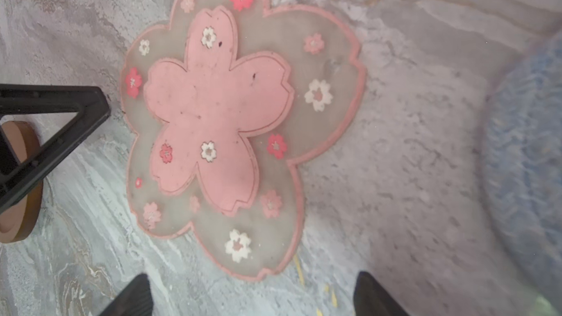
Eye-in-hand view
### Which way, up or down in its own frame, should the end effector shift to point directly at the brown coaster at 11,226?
Move the gripper down.

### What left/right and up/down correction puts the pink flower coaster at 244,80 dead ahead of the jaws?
Adjust 0.1 centimeters left and 4.7 centimeters up.

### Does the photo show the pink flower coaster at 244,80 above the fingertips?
Yes.

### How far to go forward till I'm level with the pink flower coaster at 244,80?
About 7.1 centimeters.

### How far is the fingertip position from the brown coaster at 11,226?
Distance is 27.6 centimeters.

